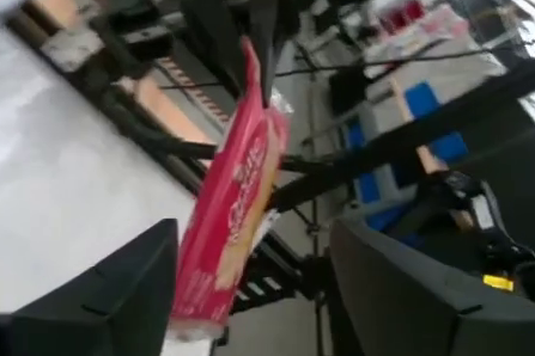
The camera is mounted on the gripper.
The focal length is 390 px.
> How far must you still advance to be level with the red packet located at x=236, y=189?
0.094 metres
